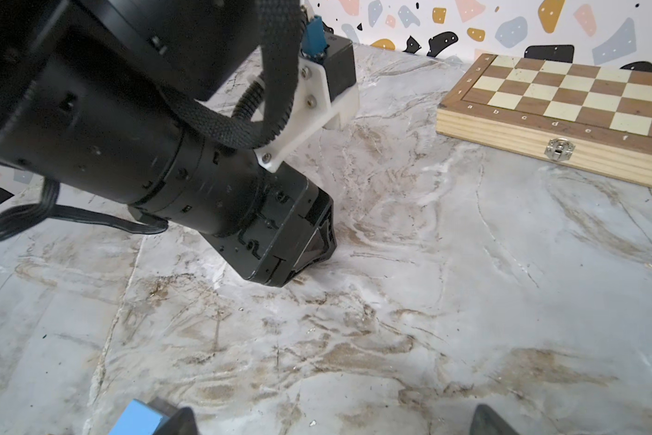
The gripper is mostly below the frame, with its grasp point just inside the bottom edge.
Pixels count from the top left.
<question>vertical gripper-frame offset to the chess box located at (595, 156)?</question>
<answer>up 3.1 centimeters</answer>
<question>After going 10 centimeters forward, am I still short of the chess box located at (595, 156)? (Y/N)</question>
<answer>Y</answer>
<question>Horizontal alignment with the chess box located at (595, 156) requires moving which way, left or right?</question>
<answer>right</answer>
